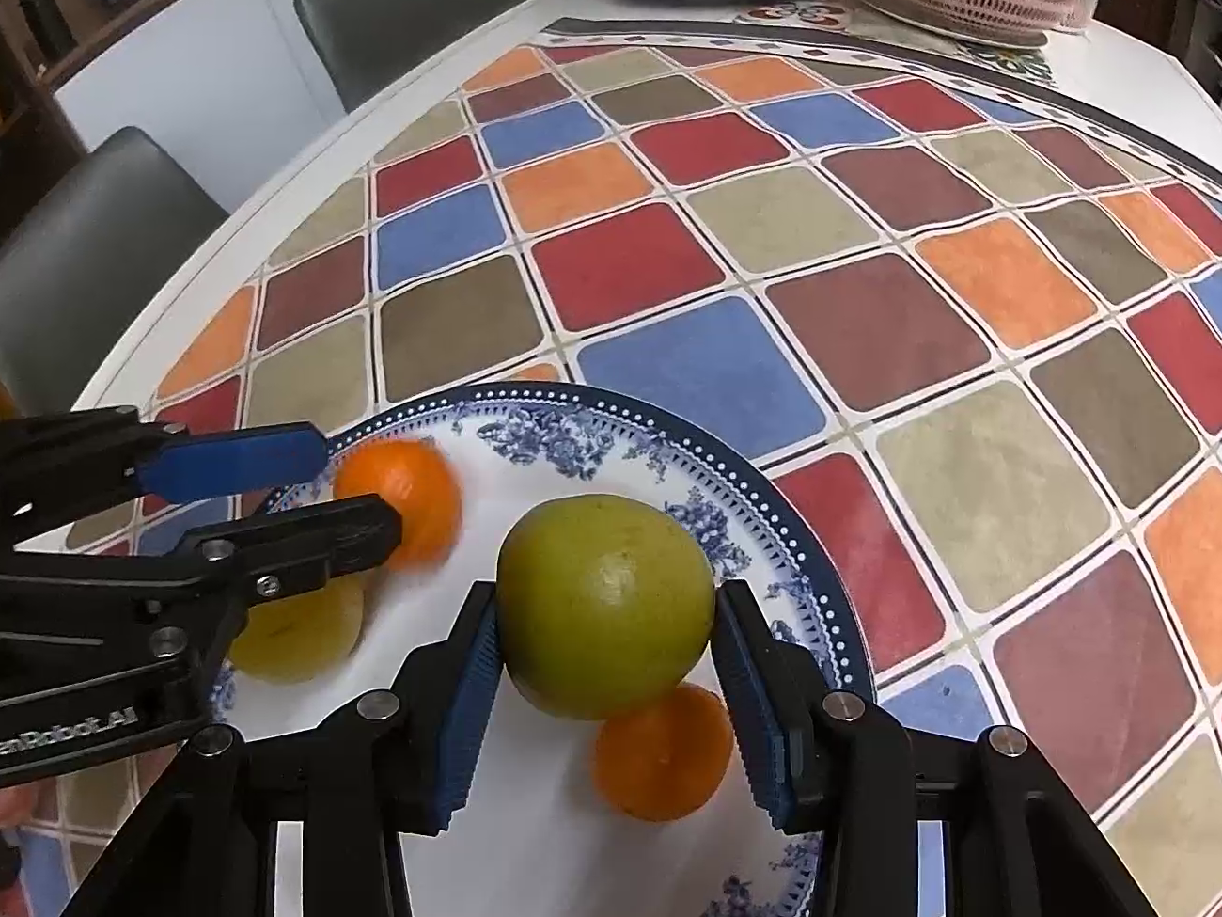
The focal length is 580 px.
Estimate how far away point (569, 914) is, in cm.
11.1
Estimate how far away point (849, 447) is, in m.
0.172
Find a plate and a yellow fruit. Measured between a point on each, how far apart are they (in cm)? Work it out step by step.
Plate: pixel (550, 902), depth: about 11.4 cm
Yellow fruit: pixel (602, 583), depth: about 10.2 cm
Difference across the image: about 9.4 cm
Depth difference = 11.4 - 10.2 = 1.2 cm
Straight-line distance = sqrt(difference across the image^2 + depth difference^2) = sqrt(9.4^2 + 1.2^2) = 9.5 cm
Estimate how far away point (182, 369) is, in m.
0.268
